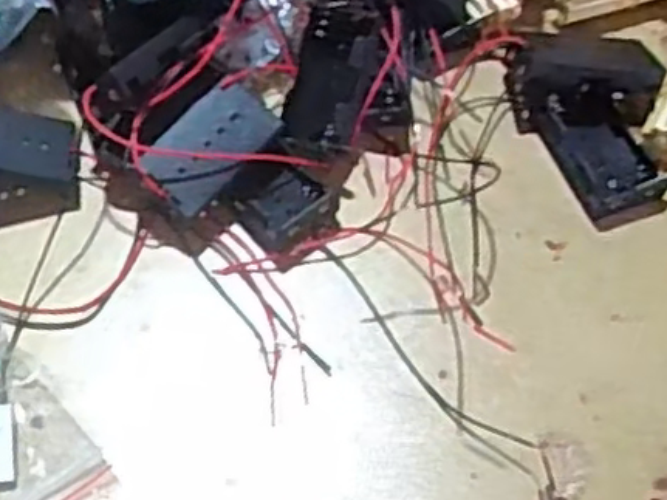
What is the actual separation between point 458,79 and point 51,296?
0.663ft

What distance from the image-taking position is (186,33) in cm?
39.4

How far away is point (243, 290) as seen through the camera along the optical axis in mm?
383

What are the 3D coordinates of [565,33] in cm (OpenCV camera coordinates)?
(10.2, -9.5, 45.3)

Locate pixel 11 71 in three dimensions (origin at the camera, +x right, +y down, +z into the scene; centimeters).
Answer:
(-14.6, -8.1, 43.7)

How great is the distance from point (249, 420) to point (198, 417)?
0.063ft

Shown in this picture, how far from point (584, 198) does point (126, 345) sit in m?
0.193

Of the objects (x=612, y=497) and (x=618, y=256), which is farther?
(x=618, y=256)

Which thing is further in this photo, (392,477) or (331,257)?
(331,257)

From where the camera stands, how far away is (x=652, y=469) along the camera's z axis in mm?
354

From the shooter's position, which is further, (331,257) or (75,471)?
(331,257)

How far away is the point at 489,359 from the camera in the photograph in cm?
37.3

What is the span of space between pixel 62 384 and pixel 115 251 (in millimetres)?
61

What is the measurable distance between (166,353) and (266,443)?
54 millimetres

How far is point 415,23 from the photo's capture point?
428 millimetres

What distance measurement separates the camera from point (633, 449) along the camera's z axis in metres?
0.356

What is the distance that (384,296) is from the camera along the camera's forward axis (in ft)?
1.266

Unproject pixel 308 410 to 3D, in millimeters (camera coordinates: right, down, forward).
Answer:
(-9, 60, 360)

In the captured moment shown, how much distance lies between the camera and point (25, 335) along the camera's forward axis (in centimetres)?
36.9

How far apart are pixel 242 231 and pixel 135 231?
0.145ft

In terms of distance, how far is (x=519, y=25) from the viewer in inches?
18.24
